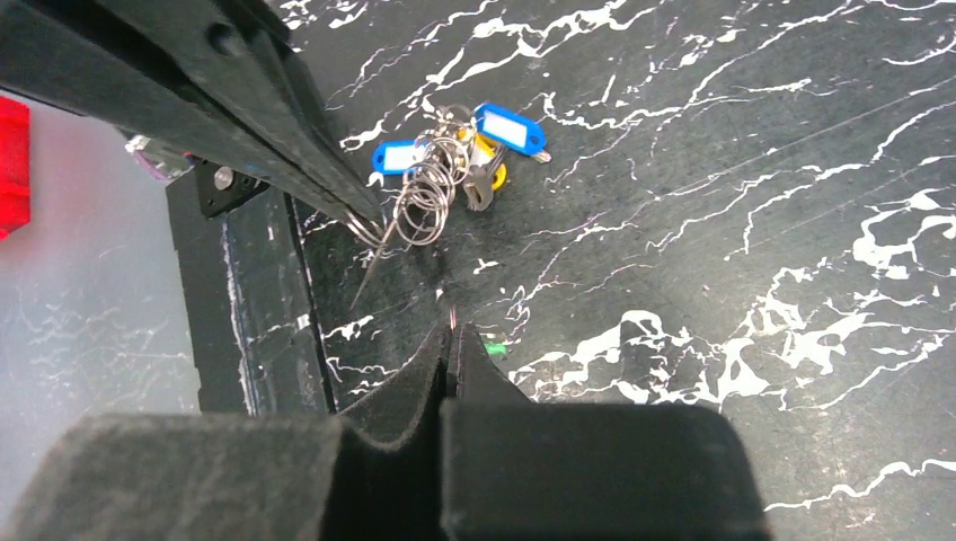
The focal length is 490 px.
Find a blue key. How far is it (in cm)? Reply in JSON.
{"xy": [506, 126], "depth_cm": 28.5}
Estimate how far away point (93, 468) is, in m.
0.031
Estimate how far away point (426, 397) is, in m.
0.086
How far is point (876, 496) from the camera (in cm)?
21.2
